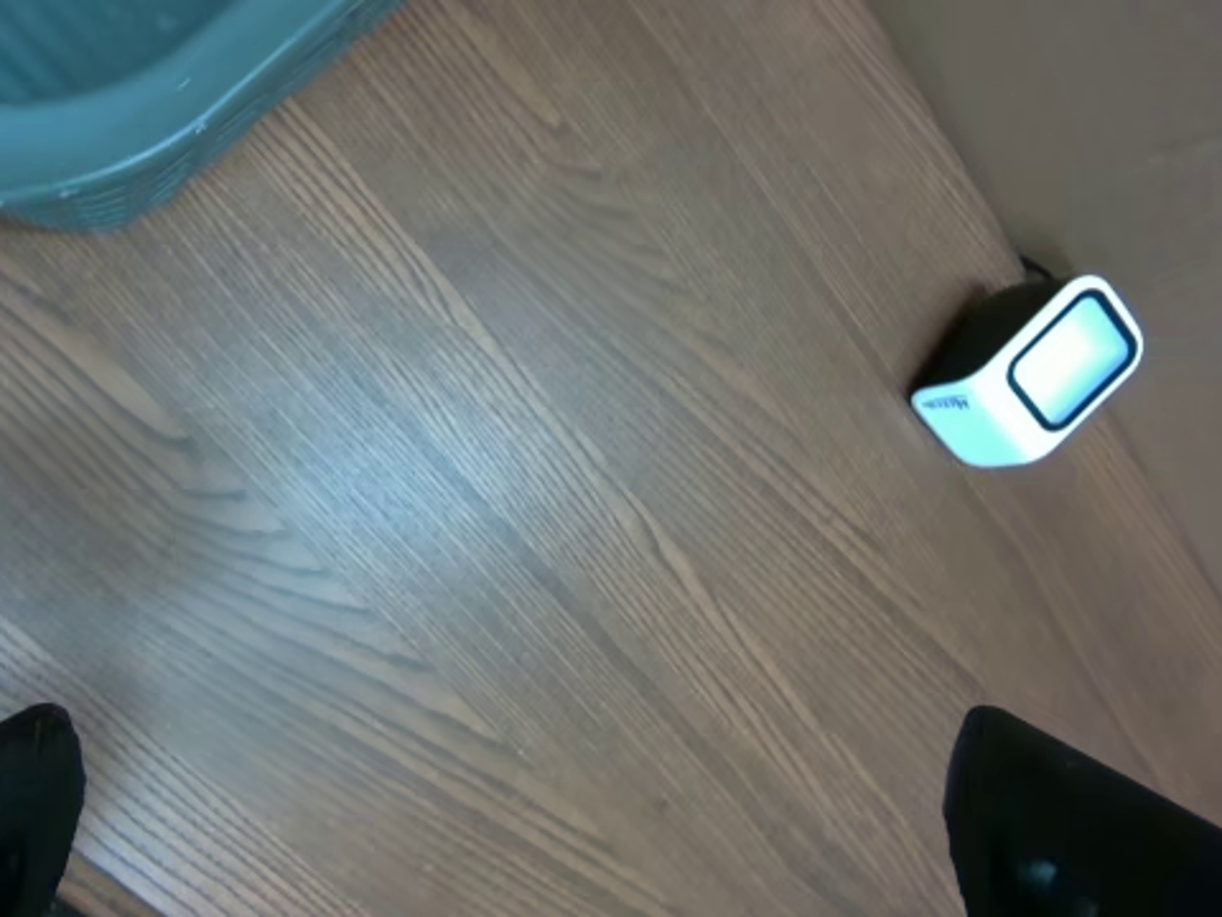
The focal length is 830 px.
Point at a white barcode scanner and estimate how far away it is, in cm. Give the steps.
Location: (1037, 355)
Endpoints: (973, 308), (1080, 421)
Size in the image = √((1080 − 973)² + (421 − 308)²) = 156 px
Real size ≈ 10.6 cm
Distance from the camera = focal length × real size ÷ size in the image = 830 × 10.6 ÷ 156 = 56.4 cm
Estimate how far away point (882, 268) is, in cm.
59.0
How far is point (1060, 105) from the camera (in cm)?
54.6
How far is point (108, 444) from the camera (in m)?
0.409
